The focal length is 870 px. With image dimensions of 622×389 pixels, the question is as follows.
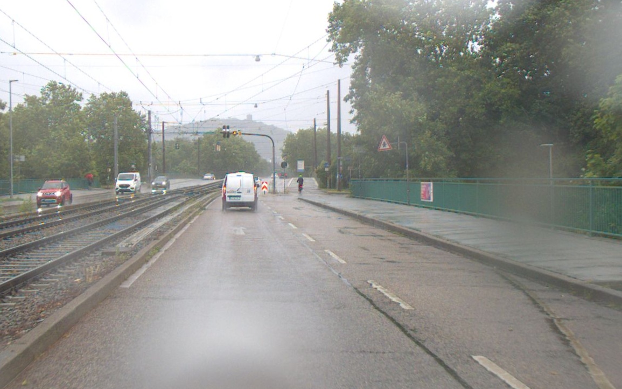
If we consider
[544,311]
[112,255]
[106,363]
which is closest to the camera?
[106,363]

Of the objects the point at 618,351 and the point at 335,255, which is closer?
the point at 618,351

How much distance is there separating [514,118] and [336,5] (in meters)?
16.4

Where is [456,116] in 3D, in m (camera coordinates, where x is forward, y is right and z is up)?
(66.35, 10.98, 5.59)

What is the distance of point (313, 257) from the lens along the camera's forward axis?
17536 millimetres

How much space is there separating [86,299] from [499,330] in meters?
4.63

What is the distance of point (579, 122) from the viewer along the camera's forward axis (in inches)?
2501

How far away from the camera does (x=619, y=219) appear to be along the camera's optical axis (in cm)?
1978

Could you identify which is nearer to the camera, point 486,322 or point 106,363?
point 106,363

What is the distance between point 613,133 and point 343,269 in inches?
394

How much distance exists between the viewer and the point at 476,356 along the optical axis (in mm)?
7785

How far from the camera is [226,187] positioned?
4194 centimetres

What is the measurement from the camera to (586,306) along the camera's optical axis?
11.3 meters

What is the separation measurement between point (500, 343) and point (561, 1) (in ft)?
186

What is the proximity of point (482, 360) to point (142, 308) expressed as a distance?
424 centimetres

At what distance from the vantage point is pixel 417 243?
21467 millimetres

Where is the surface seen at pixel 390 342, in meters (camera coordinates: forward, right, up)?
(8.37, 0.76, -1.34)

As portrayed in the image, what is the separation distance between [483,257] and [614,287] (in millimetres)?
5788

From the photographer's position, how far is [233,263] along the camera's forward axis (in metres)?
16.0

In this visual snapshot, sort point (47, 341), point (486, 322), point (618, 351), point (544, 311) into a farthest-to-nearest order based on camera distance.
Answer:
point (544, 311)
point (486, 322)
point (618, 351)
point (47, 341)

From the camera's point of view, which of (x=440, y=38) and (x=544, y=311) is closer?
(x=544, y=311)

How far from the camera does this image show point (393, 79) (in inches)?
2584

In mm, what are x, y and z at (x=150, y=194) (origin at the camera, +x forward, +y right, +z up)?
(69673, -12986, -20)
